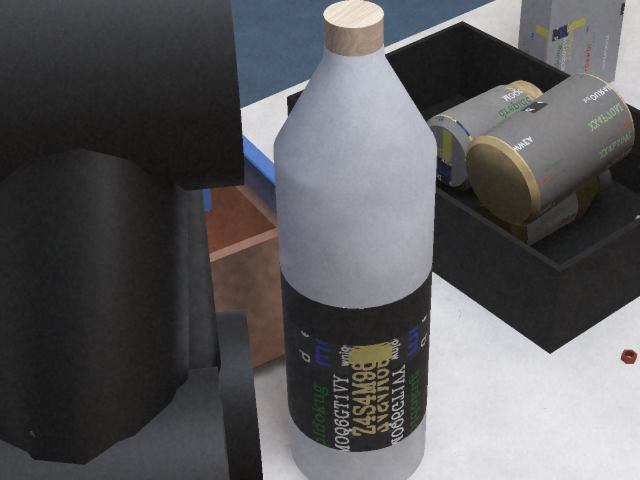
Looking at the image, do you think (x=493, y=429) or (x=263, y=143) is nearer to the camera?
(x=493, y=429)

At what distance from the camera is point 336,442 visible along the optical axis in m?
0.73

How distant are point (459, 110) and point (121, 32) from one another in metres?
0.67

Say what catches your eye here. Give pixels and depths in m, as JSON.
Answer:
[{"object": "can", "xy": [549, 148], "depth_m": 0.857}]

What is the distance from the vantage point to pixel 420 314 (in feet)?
2.27

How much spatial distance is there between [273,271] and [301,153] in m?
0.18

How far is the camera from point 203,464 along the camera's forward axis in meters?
0.35

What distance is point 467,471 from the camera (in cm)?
77.4

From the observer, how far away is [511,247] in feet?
2.76

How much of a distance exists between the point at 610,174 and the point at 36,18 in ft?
2.34

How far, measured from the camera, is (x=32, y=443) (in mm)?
353

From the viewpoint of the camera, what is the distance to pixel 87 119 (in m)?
0.34

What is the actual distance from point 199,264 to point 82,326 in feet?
0.33

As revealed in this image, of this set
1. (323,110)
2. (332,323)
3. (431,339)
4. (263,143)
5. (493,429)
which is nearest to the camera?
(323,110)

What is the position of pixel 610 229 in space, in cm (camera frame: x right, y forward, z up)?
(23.1, 96.4, 0.8)

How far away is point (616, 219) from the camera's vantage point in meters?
0.97

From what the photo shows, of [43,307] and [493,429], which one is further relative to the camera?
[493,429]

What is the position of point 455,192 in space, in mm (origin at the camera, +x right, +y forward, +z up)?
(113, 1010, 40)
